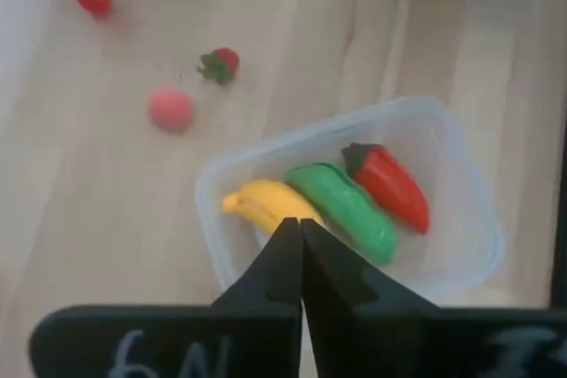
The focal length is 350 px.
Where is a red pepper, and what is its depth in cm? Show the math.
Location: (388, 186)
Edges: (351, 145), (429, 226)
Size in pixels = √((429 − 351)² + (226 − 145)²) = 112 px
Real size ≈ 8.1 cm
Distance = focal length × real size ÷ size in pixels = 350 × 8.1 ÷ 112 = 25.3 cm
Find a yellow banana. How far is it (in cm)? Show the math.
Location: (261, 203)
Edges: (263, 230), (286, 186)
Size in pixels = √((286 − 263)² + (230 − 186)²) = 50 px
Real size ≈ 3.3 cm
Distance = focal length × real size ÷ size in pixels = 350 × 3.3 ÷ 50 = 23.1 cm
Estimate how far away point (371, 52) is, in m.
0.284
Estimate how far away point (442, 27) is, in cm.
29.3
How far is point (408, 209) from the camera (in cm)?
24.1
